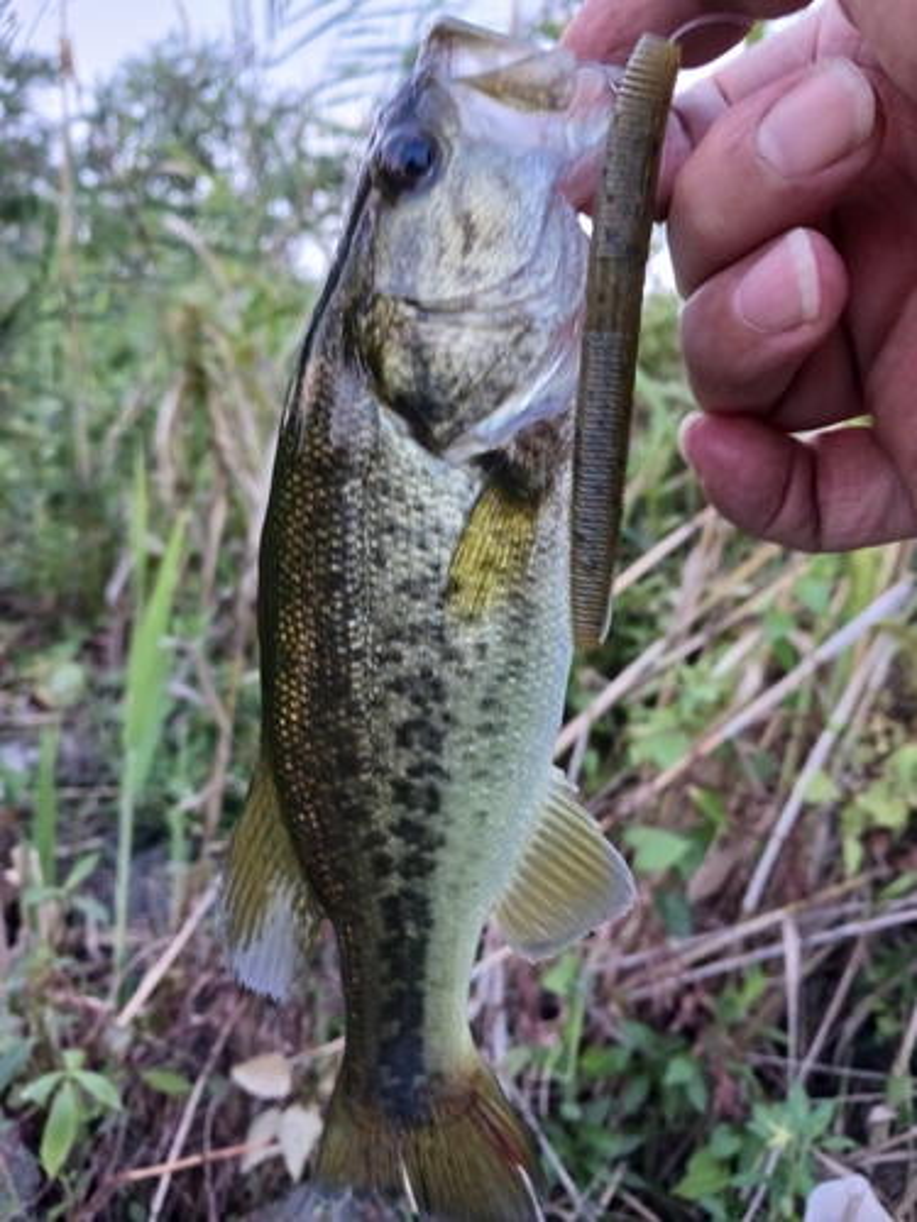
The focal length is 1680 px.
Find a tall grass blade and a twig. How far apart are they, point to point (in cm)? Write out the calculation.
Tall grass blade: pixel (145, 714), depth ≈ 73.8 cm
Twig: pixel (815, 766), depth ≈ 75.0 cm
Difference across the image ≈ 29.8 cm
Depth difference = 75.0 - 73.8 = 1.2 cm
Distance = √(difference across the image² + depth difference²) = √(29.8² + 1.2²) = 29.8 cm
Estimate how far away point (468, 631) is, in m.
0.504
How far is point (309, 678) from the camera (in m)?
0.513
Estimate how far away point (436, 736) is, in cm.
51.3
